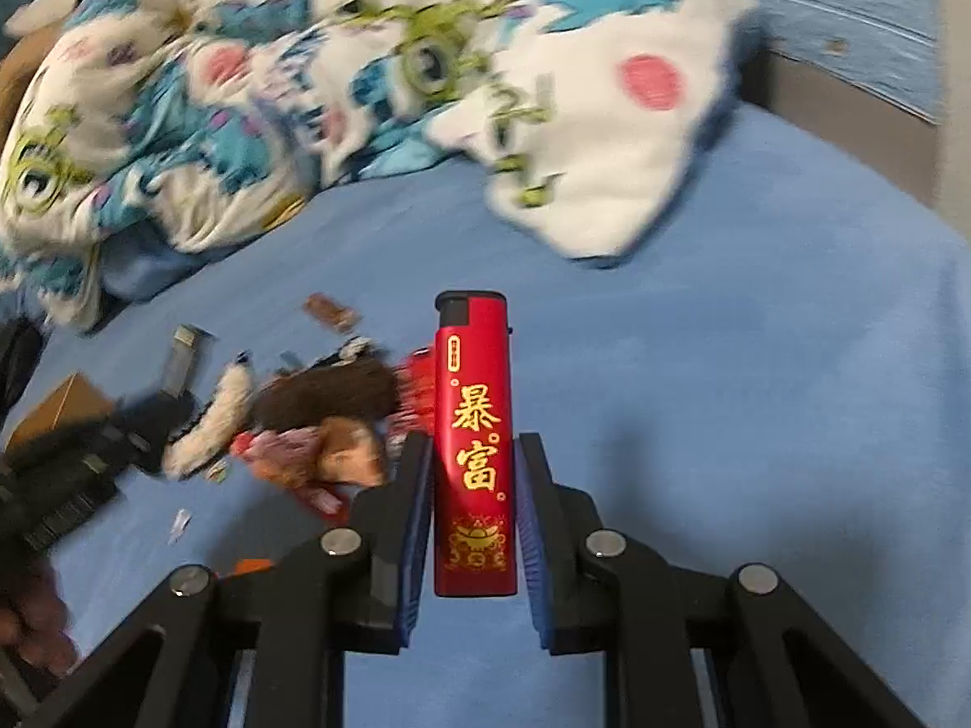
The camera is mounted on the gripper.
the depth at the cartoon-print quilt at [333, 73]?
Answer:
In camera coordinates, the cartoon-print quilt at [333, 73] has a depth of 63.2 cm.
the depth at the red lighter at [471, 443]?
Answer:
In camera coordinates, the red lighter at [471, 443] has a depth of 11.7 cm.
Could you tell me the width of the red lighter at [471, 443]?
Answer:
The width of the red lighter at [471, 443] is 1.9 cm.
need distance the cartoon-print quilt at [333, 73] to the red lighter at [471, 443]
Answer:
From the cartoon-print quilt at [333, 73] to the red lighter at [471, 443] it is 66.0 cm.
